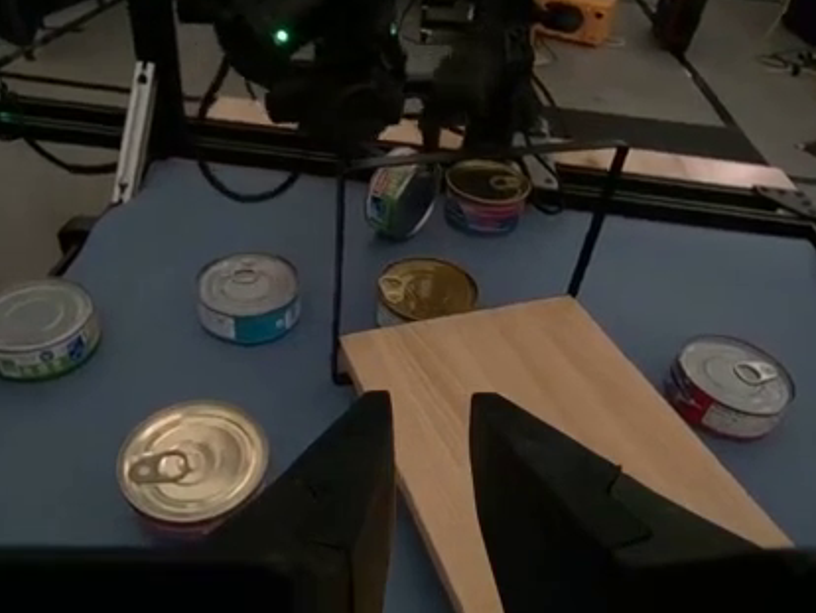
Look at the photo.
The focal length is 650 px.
To move the lid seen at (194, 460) off the picture by the shortest route, should it be slid right or left?
A. right
B. left
Answer:
B.
After exchanging the two side halves of this picture, would the right half contain the lid?
A. no
B. yes
Answer:
B.
After spinning the image half a turn, is the blue-label tin seen at (249, 284) on the left-hand side?
A. yes
B. no
Answer:
B.
